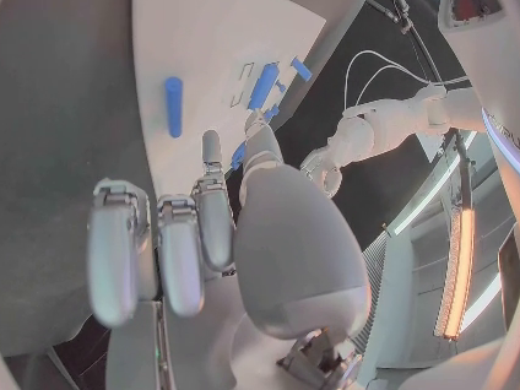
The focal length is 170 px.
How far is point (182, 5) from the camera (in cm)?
8.1
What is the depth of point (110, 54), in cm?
6.8
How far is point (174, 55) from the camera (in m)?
0.10
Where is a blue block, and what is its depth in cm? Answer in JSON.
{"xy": [174, 106], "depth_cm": 12.0}
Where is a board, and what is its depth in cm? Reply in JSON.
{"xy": [204, 17], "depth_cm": 10.0}
